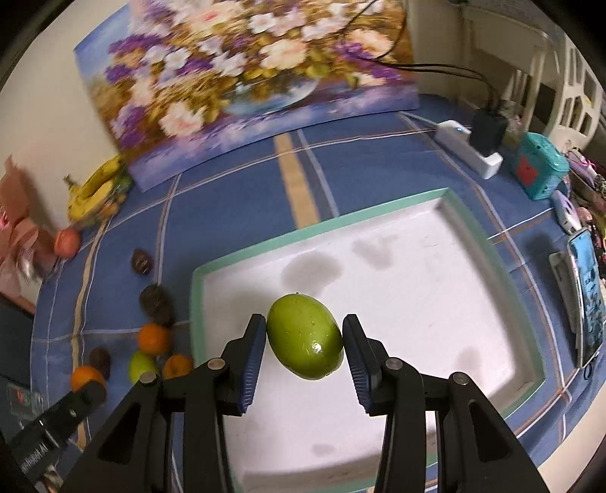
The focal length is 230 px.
[request] Which side border of the image, right or left, has less space between it and the tray at (436,273)?
[reply] Right
[request] If you covered the left half of this photo with your hand, would most of the tray at (436,273) still be visible?
[reply] Yes
